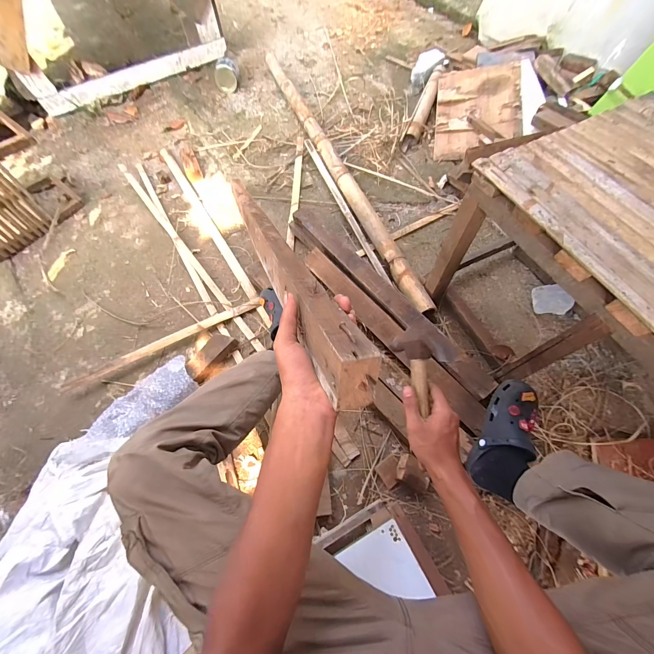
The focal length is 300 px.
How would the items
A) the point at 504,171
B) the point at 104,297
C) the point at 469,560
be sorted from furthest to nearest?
the point at 104,297
the point at 504,171
the point at 469,560

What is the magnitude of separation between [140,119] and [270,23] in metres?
1.105

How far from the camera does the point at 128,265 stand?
42.02 inches

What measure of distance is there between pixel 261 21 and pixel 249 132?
46.07 inches

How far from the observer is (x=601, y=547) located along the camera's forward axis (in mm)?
430

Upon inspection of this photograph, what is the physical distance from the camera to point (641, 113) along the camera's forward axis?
589 mm

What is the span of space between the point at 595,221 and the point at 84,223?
1559 mm

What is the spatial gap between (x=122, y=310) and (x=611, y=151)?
4.267 ft

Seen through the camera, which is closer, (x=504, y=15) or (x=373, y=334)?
(x=373, y=334)

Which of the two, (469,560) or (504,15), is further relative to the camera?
(504,15)

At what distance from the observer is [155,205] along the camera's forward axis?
1.173m

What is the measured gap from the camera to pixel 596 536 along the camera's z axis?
1.437ft

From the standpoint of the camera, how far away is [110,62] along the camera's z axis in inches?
68.99

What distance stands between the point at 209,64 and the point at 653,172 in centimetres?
202.0

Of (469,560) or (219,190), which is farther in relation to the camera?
(219,190)

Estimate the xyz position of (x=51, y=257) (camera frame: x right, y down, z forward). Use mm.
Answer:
(-1015, -257, 1098)

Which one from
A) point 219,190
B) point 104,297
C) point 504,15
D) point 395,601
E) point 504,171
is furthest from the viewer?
point 504,15

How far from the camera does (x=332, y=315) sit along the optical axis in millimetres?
305

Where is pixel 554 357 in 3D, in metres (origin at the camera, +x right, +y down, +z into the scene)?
(0.442, 0.060, 0.578)

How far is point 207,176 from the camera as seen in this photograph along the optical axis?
1250 millimetres

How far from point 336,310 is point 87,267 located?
1162 mm

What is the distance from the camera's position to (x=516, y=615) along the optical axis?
31.1 centimetres

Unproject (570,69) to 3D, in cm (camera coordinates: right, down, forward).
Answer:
(105.4, -111.7, 129.0)
